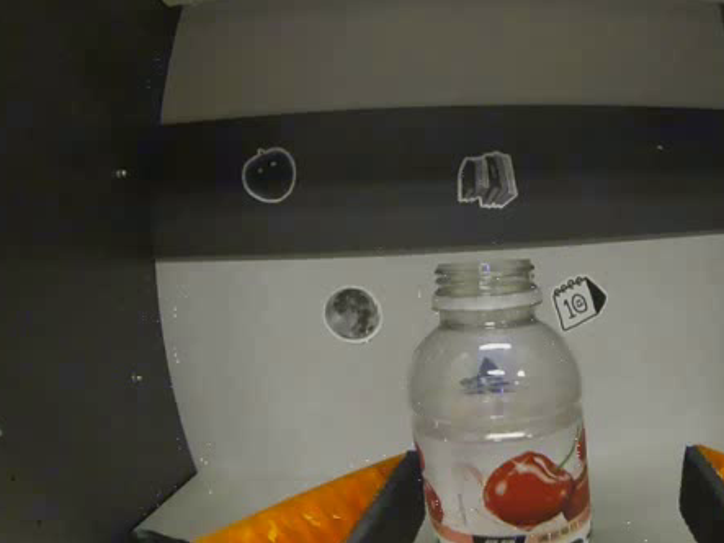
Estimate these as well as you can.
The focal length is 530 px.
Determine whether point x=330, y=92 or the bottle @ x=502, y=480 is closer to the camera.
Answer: the bottle @ x=502, y=480
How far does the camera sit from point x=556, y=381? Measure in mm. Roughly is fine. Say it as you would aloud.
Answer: one hundred fifty millimetres
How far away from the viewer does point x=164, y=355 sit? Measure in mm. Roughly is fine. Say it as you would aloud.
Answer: three hundred eighty-four millimetres
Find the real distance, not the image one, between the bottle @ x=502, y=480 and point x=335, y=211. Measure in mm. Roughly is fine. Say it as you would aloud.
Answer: two hundred fifty-one millimetres
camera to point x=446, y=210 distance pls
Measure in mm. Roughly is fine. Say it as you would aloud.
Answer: three hundred forty-seven millimetres
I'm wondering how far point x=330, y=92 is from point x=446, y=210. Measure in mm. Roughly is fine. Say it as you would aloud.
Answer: one hundred twenty-eight millimetres
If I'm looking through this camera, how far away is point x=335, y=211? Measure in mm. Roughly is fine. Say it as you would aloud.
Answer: three hundred fifty-nine millimetres
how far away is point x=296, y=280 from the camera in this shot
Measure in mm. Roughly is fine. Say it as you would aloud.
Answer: three hundred sixty-eight millimetres
